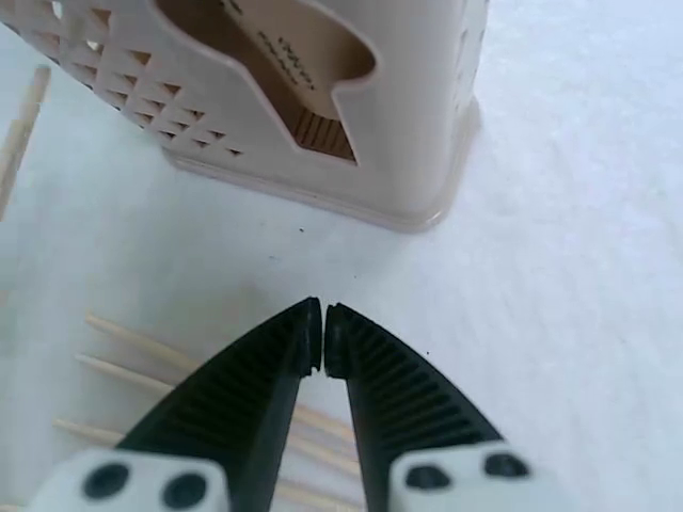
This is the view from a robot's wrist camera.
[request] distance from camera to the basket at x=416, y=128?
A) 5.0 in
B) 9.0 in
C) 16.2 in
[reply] A
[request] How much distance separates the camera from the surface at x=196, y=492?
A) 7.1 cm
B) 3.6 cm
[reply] A
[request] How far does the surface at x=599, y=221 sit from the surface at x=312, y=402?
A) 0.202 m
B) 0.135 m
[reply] B
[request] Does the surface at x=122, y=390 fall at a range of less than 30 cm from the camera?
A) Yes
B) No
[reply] A
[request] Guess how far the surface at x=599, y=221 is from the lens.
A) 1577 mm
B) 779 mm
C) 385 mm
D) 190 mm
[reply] D
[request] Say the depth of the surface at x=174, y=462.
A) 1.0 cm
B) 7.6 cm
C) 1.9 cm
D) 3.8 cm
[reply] B
